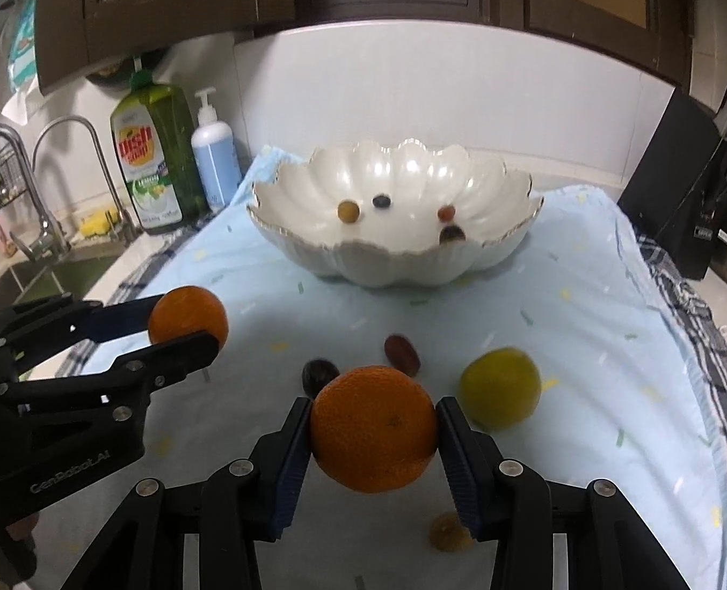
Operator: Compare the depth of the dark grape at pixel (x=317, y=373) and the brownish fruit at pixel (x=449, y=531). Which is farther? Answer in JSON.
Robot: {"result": "dark grape"}
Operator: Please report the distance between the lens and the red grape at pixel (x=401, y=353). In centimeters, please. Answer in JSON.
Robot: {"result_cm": 21.4}
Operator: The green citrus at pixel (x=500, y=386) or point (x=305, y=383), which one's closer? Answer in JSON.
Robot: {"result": "green citrus at pixel (x=500, y=386)"}
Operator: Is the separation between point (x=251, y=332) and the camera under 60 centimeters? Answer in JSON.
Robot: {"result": true}
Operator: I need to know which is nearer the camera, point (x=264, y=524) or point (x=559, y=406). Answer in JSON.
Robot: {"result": "point (x=264, y=524)"}
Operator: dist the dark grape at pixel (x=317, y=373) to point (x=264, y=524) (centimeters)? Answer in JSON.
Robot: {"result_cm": 13.4}
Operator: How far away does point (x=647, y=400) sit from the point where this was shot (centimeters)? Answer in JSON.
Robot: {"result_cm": 16.5}
